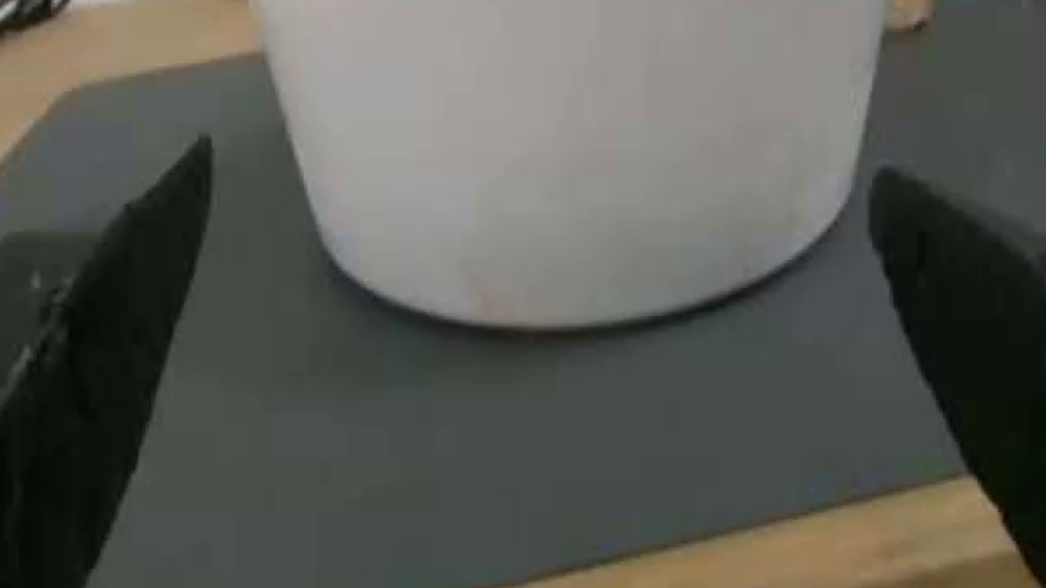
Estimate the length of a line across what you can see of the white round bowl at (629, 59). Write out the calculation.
True size ≈ 16.8 cm
Endpoints: (285, 114), (881, 20)
Size in pixels = √((881 - 285)² + (114 - 20)²) = 603 px
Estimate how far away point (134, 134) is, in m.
0.424
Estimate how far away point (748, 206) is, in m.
0.226
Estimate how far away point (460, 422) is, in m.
0.219
